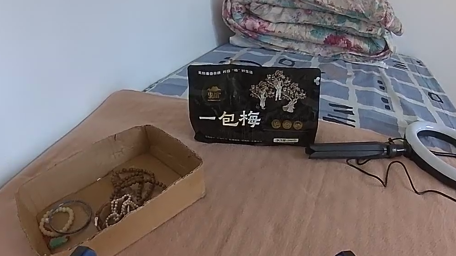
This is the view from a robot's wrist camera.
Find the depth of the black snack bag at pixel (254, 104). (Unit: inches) 19.3
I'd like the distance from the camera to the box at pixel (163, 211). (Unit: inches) 14.5
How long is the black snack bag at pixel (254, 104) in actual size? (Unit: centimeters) 23.5
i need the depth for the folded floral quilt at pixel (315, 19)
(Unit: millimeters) 957
